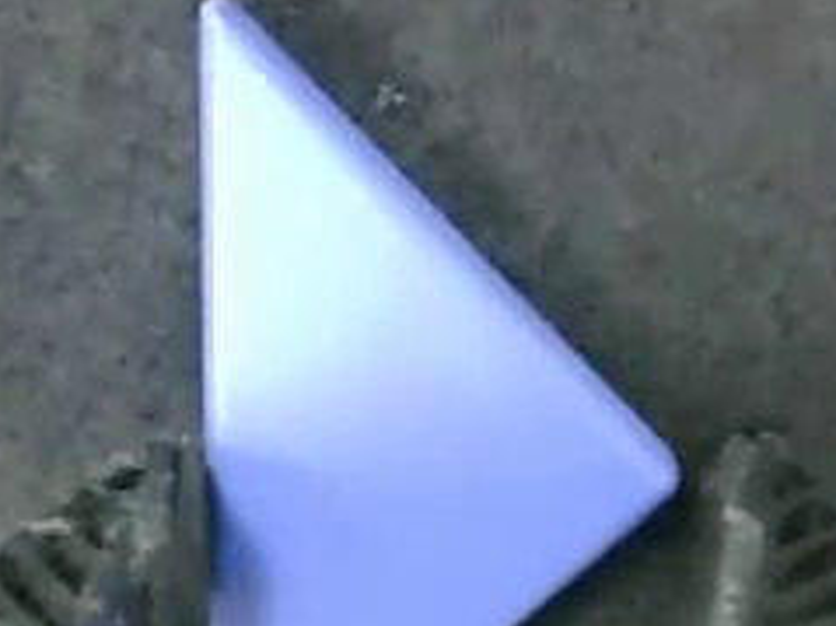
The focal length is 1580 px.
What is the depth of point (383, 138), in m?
0.130
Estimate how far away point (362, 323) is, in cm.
11.7
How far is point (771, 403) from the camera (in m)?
0.128
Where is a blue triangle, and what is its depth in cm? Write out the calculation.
Position in the image: (418, 456)
Edges: (208, 430), (641, 426)
Size in pixels = √((641 - 208)² + (430 - 426)²) = 433 px
Physical size ≈ 3.2 cm
Depth = focal length × physical size / size in pixels = 1580 × 3.2 / 433 = 11.7 cm
